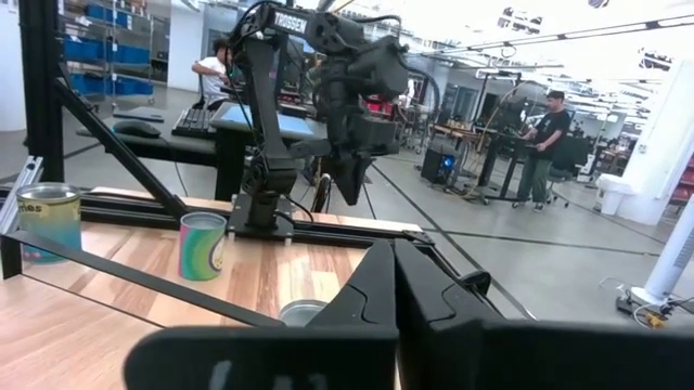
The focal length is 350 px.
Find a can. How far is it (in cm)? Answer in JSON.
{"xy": [203, 225], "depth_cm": 53.2}
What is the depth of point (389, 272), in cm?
8.3
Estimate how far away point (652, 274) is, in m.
2.970
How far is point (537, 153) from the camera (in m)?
4.945
